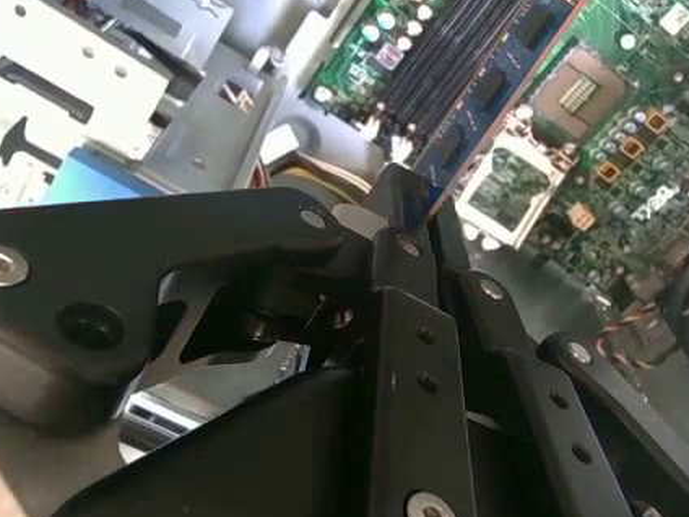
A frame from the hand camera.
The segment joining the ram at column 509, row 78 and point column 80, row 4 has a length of 221 mm.
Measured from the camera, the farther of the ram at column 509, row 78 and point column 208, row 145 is point column 208, row 145.
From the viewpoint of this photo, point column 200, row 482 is 66 mm away.
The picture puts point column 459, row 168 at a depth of 142 mm.
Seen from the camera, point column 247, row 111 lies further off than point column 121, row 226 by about 206 mm.
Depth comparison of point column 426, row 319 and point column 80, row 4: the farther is point column 80, row 4.
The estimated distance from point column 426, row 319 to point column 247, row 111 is 220 mm.
